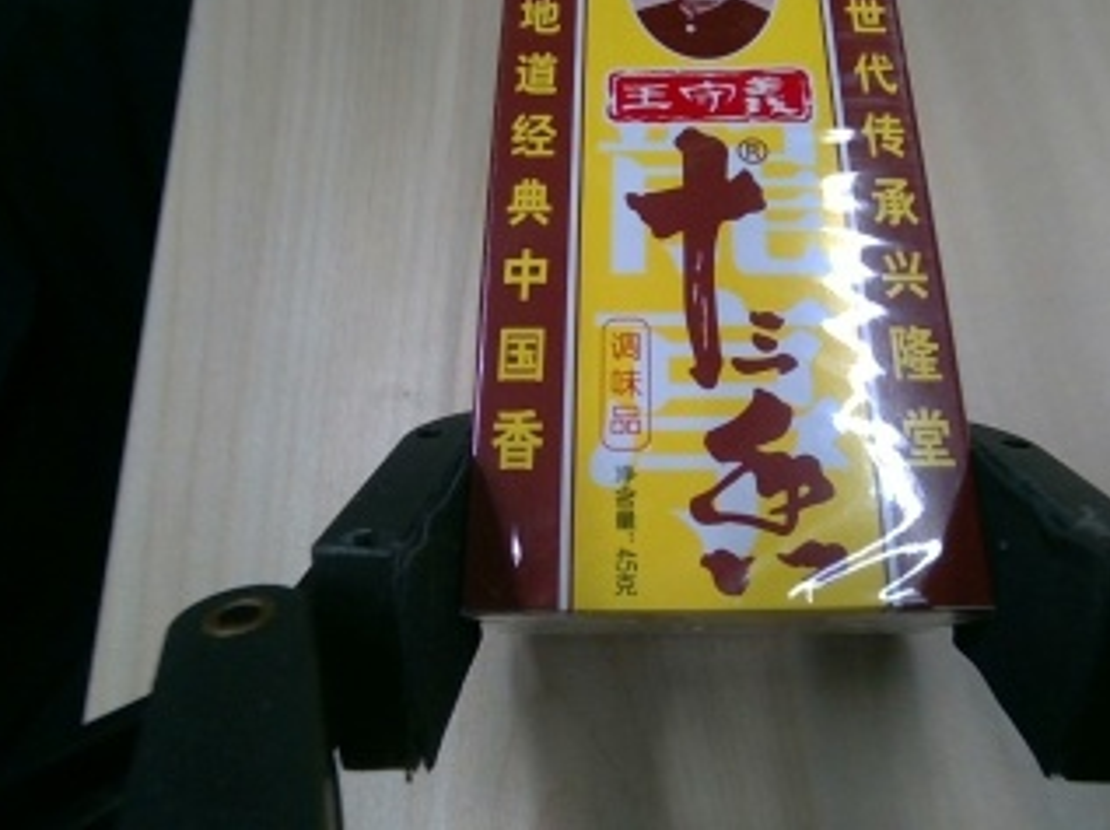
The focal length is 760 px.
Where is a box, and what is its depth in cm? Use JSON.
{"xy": [719, 306], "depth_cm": 8.3}
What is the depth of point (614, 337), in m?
0.082
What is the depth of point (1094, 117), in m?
0.142
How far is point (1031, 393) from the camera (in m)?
0.123
